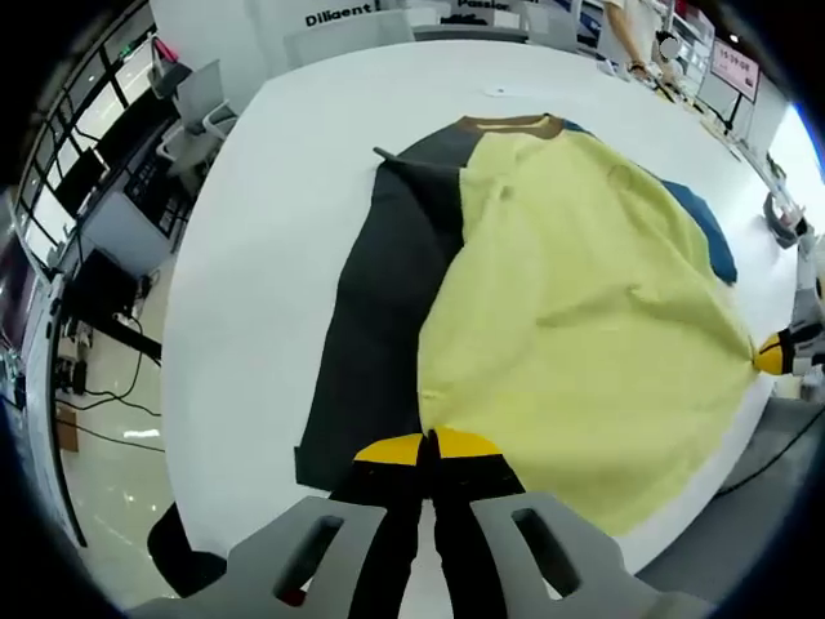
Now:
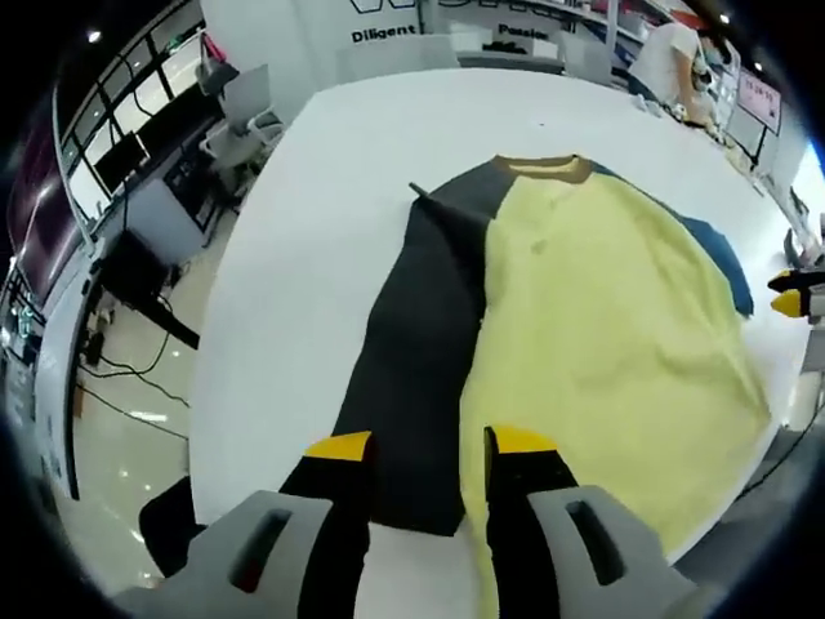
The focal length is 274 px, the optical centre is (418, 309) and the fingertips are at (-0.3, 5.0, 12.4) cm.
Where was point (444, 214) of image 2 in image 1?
[411, 173]
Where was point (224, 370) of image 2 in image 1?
[192, 381]
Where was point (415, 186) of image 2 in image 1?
[380, 150]
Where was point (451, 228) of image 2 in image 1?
[419, 185]
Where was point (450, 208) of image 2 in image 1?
[418, 167]
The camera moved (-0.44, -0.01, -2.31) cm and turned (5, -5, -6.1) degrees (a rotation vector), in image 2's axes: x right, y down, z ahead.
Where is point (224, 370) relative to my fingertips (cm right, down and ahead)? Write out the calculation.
Match in image 1: (192, 381)
Lens distortion: too large to triangulate
Depth by eye ≈ 18.9 cm
Right of the camera ≈ -16.8 cm
Down from the camera ≈ 5.3 cm
From the fingertips = (right, down, depth) - fingertips = (-16.8, 5.3, 18.9) - (-0.3, 5.0, 12.4) = (-16.5, 0.3, 6.5) cm
Would closing now pinch that exact spot? no
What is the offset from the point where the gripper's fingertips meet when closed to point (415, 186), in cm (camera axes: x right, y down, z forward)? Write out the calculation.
Match in image 1: (380, 150)
Lens distortion: too large to triangulate
Depth by eye ≈ 25.8 cm
Right of the camera ≈ -0.3 cm
Down from the camera ≈ -12.5 cm
From the fingertips = (right, down, depth) - fingertips = (-0.3, -12.5, 25.8) - (-0.3, 5.0, 12.4) = (0.0, -17.5, 13.4) cm
Would closing now pinch that exact spot? no
